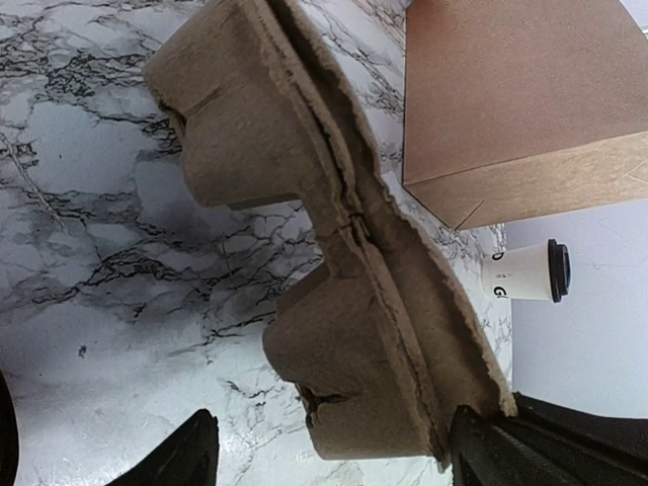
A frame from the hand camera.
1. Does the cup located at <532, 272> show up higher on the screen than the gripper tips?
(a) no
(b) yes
b
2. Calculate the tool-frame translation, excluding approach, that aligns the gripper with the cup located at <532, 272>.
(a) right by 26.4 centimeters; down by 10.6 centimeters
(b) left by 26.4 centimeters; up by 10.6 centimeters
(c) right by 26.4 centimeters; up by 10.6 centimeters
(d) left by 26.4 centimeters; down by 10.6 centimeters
a
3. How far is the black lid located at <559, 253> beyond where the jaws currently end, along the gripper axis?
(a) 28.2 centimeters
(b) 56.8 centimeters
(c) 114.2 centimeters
a
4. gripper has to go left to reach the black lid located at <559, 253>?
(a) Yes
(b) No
b
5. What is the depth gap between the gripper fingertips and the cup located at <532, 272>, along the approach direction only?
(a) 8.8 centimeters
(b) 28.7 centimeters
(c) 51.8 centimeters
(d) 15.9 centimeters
b
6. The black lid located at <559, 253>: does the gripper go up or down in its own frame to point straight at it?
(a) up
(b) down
b
